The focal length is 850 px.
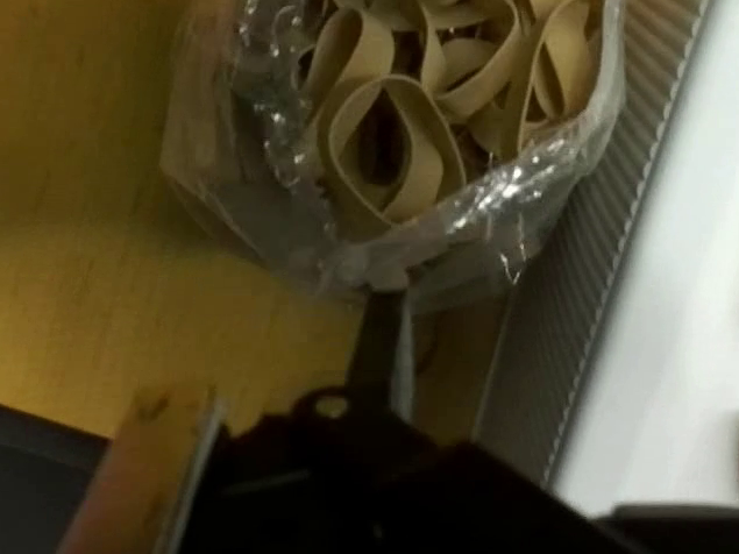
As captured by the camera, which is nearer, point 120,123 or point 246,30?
point 246,30

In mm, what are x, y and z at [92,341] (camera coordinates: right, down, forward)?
(-143, 33, 478)

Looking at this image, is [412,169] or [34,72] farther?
[34,72]

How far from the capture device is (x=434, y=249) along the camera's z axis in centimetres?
26.9

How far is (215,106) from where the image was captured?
0.266m

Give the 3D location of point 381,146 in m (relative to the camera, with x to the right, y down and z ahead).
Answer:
(0.004, -0.040, 0.258)

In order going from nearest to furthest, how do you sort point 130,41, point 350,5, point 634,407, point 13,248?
point 350,5, point 634,407, point 130,41, point 13,248

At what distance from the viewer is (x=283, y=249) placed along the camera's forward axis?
27.2cm

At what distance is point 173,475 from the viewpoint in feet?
0.343

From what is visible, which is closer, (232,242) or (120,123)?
(232,242)

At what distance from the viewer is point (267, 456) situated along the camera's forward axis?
11.3cm

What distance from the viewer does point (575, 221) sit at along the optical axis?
0.306 m

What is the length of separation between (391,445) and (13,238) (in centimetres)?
40.1

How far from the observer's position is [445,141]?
24.3 cm

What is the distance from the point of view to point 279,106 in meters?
0.257

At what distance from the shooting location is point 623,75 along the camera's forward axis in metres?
0.274

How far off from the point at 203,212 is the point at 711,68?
167 millimetres

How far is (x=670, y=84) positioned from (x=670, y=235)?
0.044 meters

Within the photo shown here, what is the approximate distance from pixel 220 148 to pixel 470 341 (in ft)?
0.703

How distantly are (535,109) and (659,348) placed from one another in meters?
0.083

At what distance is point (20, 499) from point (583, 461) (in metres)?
0.346

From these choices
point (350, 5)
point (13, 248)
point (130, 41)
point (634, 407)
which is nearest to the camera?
point (350, 5)

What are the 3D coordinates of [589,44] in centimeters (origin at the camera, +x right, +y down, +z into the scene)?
(6.5, -6.9, 24.3)
